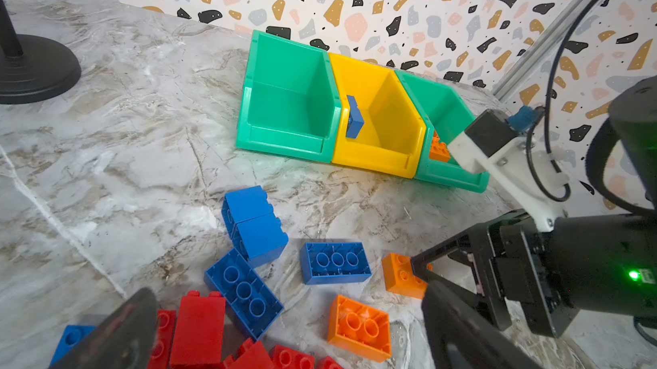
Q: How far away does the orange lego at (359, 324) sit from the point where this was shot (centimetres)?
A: 22.1 centimetres.
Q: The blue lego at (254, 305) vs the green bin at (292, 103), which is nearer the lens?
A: I'd say the blue lego.
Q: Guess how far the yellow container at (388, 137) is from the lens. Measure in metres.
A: The yellow container at (388, 137) sits about 0.421 metres away.
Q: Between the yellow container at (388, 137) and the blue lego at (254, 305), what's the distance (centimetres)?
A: Somewhere around 30.5 centimetres.
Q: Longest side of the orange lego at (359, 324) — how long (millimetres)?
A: I'd say 53 millimetres.
